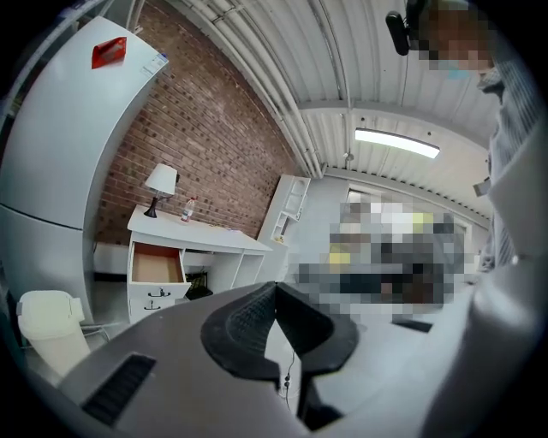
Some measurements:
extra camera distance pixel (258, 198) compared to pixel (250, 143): 50 centimeters
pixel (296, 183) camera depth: 223 centimeters
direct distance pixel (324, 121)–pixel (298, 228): 242 centimeters
